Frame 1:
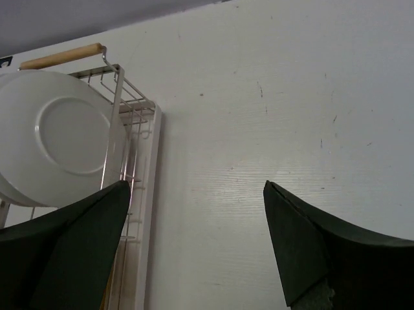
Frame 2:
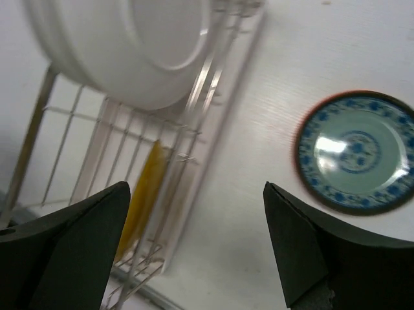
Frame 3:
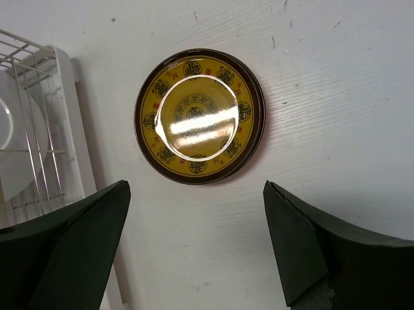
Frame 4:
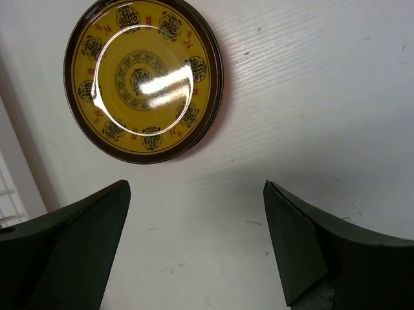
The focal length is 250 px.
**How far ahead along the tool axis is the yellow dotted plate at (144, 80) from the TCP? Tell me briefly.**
Roughly 0.127 m.

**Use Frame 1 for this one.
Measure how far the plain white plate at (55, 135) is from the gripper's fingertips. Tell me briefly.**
0.262 m in a straight line.

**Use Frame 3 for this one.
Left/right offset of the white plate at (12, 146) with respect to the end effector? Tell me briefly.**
About 0.232 m left, I think.

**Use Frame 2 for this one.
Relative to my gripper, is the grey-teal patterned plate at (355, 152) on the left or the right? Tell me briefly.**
It's right for the grey-teal patterned plate at (355, 152).

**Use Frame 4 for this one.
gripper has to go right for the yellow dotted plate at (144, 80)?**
No.

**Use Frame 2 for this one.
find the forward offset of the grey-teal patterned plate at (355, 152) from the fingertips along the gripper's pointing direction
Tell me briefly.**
About 0.123 m.

